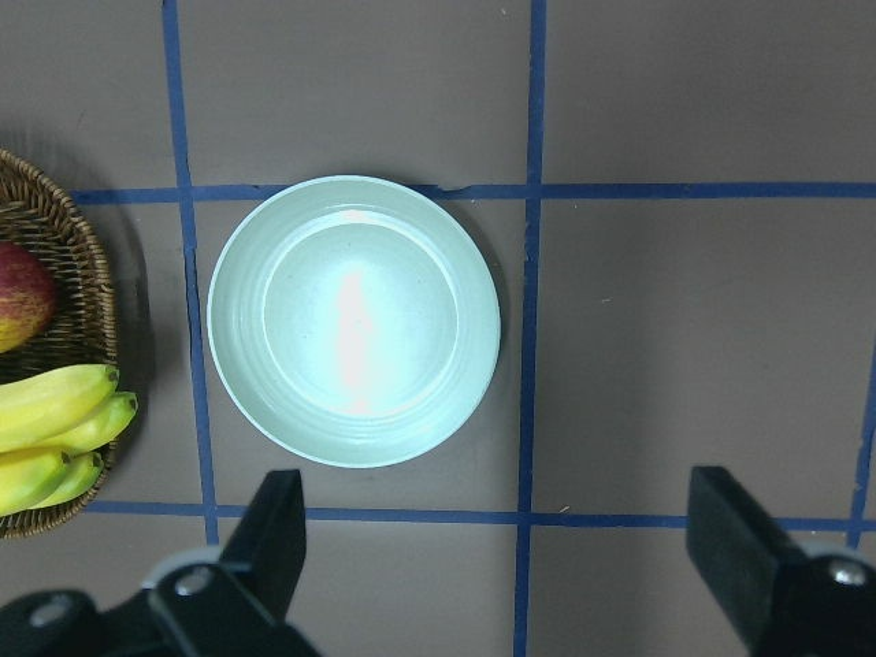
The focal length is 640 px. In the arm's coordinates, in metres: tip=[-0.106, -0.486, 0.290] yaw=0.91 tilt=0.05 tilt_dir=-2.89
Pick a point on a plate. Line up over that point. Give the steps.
Plate: at (353, 304)
Where the gripper would land: (490, 312)
Offset right in the picture ≈ -0.093 m
Offset up in the picture ≈ 0.005 m
Picture right, in the arm's axes = (cos(yaw), sin(yaw)) = (cos(0.91), sin(0.91)) = (0.614, 0.790)
Picture up, in the arm's axes = (-sin(yaw), cos(yaw)) = (-0.790, 0.614)
Move = offset right * picture right + offset up * picture up = -0.093 * (0.614, 0.790) + 0.005 * (-0.790, 0.614) = (-0.061, -0.070) m
Target = tip + move = (-0.106, -0.486) + (-0.061, -0.070) = (-0.167, -0.556) m
Distance to move = sqrt((-0.061)^2 + (-0.070)^2) = 0.093 m
Lined up already (within 0.02 m)? 0.093 >= 0.02, so no
